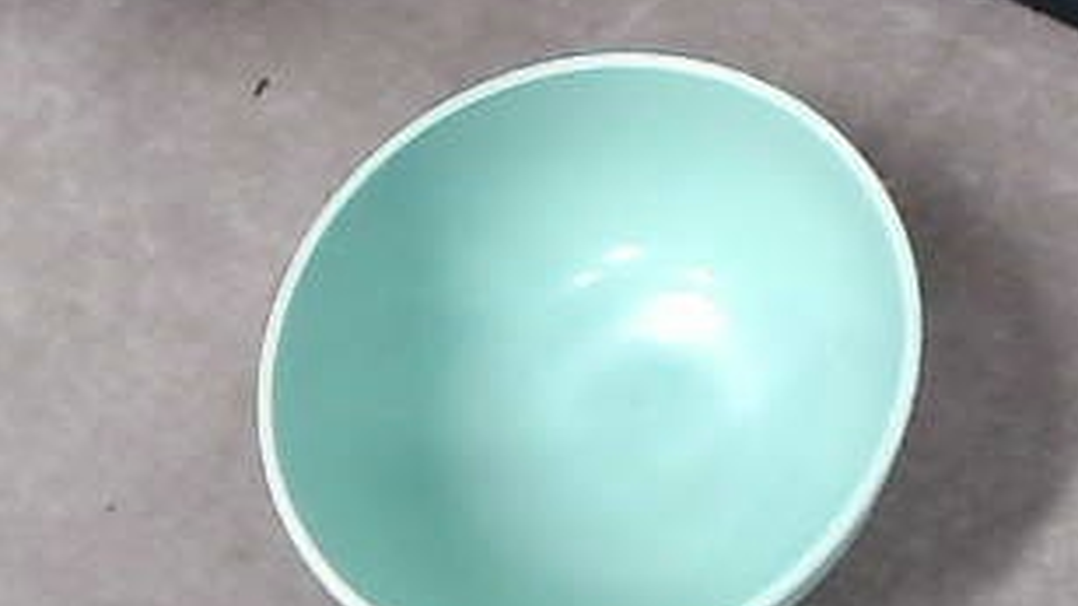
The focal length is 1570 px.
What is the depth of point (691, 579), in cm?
30.6
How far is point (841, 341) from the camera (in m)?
0.298
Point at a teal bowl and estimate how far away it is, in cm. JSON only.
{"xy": [593, 341], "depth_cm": 33.5}
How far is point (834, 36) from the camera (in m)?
0.347
